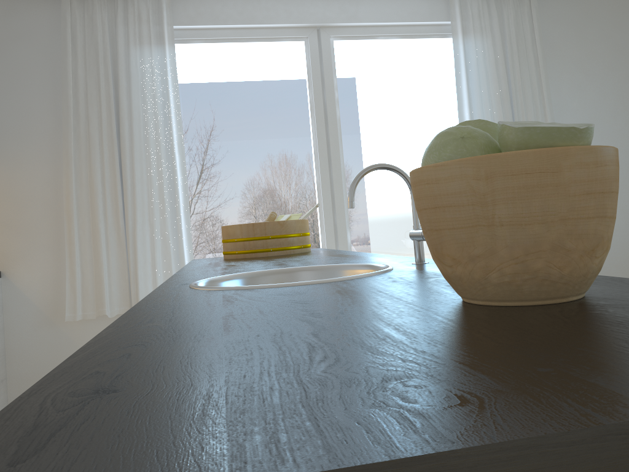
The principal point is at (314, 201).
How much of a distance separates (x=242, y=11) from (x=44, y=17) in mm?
1262

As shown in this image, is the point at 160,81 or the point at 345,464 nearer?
the point at 345,464

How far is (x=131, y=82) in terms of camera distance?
3451 mm

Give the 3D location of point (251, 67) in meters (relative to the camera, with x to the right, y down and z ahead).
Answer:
(-0.44, -0.93, 3.77)

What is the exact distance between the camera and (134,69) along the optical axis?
3.47 meters

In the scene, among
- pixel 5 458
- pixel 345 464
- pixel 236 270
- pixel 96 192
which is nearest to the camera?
pixel 345 464

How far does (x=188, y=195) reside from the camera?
143 inches

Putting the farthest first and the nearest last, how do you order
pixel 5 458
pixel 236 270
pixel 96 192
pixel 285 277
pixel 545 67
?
pixel 545 67
pixel 96 192
pixel 236 270
pixel 285 277
pixel 5 458

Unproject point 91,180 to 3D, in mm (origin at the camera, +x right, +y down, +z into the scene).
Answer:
(-1387, -128, 3378)

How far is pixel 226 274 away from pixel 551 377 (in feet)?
3.51

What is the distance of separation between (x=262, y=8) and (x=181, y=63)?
2.20 feet

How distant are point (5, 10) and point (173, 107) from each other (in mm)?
1200

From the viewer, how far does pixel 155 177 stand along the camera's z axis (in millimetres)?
3429

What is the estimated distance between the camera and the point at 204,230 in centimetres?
364

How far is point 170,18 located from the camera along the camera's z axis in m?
3.59

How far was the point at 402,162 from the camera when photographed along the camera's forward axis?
3.91 metres

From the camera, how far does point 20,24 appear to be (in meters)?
3.44

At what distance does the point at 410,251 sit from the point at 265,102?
1.46 metres

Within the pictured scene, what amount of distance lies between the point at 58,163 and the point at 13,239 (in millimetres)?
539

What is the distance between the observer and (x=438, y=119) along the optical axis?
3983mm

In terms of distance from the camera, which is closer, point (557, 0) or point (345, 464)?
point (345, 464)

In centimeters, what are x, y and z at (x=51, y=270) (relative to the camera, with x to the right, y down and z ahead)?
(-163, 42, 338)
